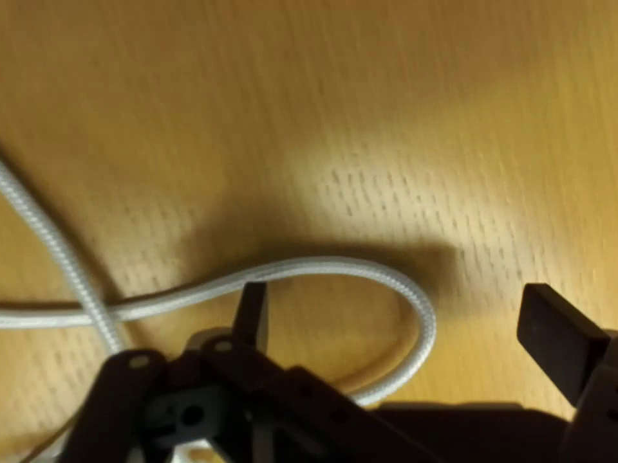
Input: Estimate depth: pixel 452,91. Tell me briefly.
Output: Pixel 452,91 is at a depth of 16.9 centimeters.
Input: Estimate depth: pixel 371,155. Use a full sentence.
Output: From the look of it, pixel 371,155 is 16.9 centimeters from the camera.
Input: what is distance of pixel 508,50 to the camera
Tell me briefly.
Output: The distance between the lens and pixel 508,50 is 16.9 centimeters.
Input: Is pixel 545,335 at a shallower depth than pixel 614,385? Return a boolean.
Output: False
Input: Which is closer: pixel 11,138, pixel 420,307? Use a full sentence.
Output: In the depth comparison of pixel 11,138 and pixel 420,307, the closer one is pixel 11,138.
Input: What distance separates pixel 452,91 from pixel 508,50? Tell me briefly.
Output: The Euclidean distance from pixel 452,91 to pixel 508,50 measures 2.5 centimeters.
